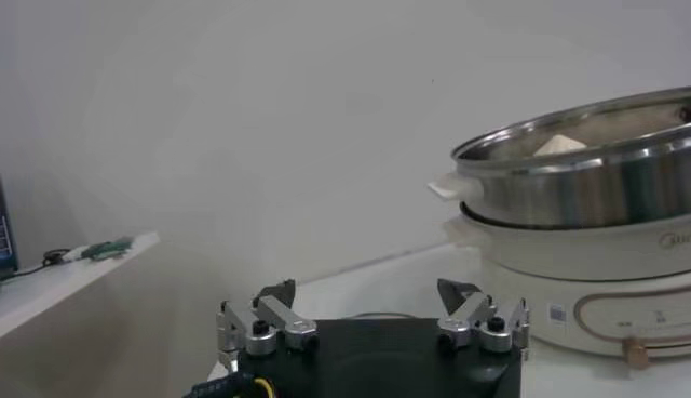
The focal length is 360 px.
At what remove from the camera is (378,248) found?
0.754m

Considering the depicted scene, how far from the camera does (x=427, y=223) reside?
2.441 ft

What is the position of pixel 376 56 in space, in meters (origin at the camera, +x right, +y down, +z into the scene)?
(0.051, -0.274, 0.668)

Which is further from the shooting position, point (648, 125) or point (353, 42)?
point (353, 42)

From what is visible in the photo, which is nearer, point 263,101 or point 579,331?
point 579,331

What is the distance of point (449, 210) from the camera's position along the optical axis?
0.739 m

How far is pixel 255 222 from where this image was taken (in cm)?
73.4

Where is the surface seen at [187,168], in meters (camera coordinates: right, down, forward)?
(-0.323, -0.068, 0.706)

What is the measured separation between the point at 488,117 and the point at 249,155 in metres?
0.478

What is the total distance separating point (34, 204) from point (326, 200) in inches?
23.46

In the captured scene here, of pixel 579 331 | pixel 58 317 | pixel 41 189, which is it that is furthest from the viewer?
pixel 58 317

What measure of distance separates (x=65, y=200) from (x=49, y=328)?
300 millimetres

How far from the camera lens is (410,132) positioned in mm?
701

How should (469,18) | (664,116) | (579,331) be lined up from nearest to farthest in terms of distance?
(579,331), (664,116), (469,18)

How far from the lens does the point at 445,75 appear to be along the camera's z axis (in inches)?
26.70

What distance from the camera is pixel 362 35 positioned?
659 millimetres

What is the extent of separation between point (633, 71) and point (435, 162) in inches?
16.35

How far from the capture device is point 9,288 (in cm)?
51.0

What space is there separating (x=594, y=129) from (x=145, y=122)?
77.0 centimetres

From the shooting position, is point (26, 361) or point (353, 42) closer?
point (353, 42)

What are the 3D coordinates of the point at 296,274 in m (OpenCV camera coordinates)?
(-0.113, 0.154, 0.762)

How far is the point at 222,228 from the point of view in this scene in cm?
73.6
